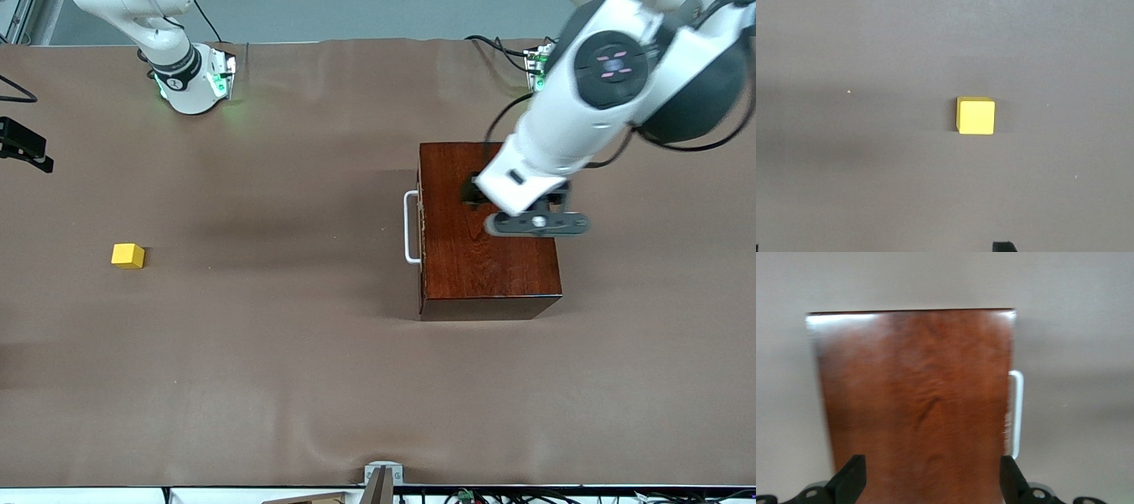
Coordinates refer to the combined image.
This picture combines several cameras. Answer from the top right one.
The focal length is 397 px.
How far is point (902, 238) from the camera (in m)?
0.669
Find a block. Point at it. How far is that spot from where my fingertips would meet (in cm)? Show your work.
Where the fingertips would meet: pixel (876, 250), depth: about 16.4 cm
Block: pixel (976, 114), depth: about 57.4 cm
Ahead = object depth - fingertip depth = 57.4 - 16.4 = 41.0 cm
Right of the fingertips: about 11.7 cm
Down from the fingertips: about -4.8 cm
Straight-line distance = sqrt(ahead^2 + right^2 + down^2) = sqrt(41.0^2 + 11.7^2 + (-4.8)^2) = 42.9 cm
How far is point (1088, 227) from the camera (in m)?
0.651
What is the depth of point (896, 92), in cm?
62.2
